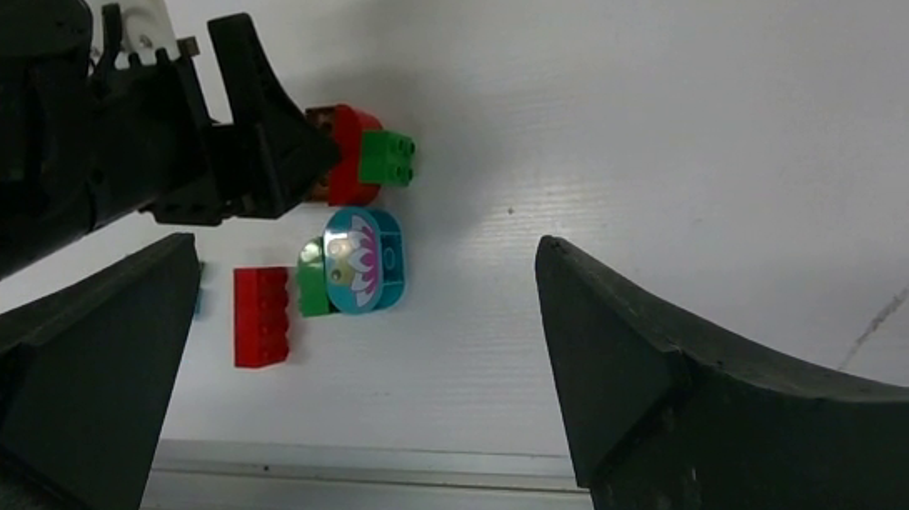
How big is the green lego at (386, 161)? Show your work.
True size ~ 3.0 cm
Endpoints: (385, 183), (388, 131)
Size in pixels = sqrt((388 - 385)**2 + (183 - 131)**2) = 52 px
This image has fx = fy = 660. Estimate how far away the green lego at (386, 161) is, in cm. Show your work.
Depth = focal length * true size / size in pixels = 660 * 3.0 / 52 = 38.1 cm
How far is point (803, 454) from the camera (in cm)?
5.2
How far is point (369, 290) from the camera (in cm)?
38.0
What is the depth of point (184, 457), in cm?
47.5
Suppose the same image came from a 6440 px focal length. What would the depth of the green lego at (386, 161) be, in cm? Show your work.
Depth = focal length * true size / size in pixels = 6440 * 3.0 / 52 = 371.5 cm
